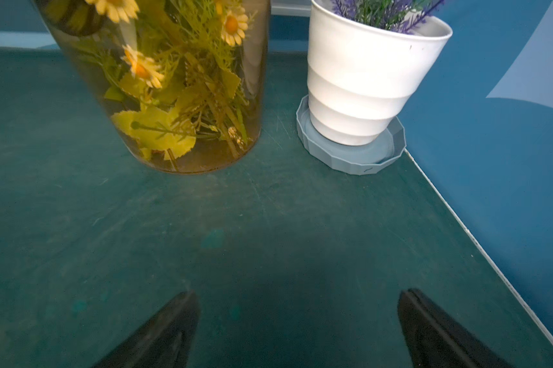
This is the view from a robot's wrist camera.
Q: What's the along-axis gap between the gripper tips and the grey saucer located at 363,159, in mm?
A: 188
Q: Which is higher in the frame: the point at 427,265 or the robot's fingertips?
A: the point at 427,265
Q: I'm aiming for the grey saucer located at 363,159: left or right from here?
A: right
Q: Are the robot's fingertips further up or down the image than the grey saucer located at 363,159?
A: down
